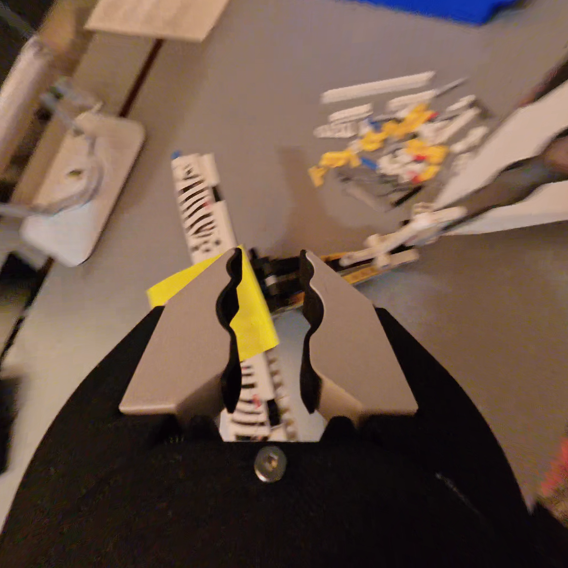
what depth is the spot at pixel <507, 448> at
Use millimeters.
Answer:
207 mm
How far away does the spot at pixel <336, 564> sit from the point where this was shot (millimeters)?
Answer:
40 mm
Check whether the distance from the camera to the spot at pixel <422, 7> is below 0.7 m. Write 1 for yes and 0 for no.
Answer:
1
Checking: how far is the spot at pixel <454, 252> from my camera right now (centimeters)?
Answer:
24 cm
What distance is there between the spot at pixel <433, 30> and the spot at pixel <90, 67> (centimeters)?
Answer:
52 cm
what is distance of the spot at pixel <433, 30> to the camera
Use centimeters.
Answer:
28 cm
